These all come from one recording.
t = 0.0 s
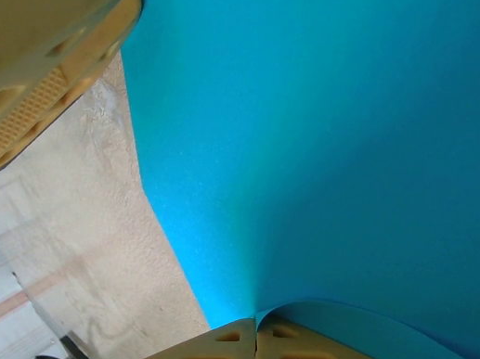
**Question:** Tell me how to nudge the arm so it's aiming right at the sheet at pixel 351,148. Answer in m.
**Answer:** 0.013 to the right; 0.056 up

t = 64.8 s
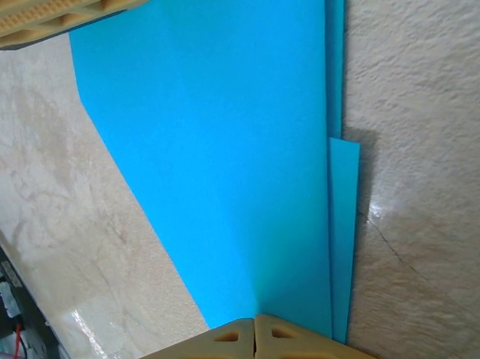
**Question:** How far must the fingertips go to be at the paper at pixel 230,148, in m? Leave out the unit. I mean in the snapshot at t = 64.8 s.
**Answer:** 0.048

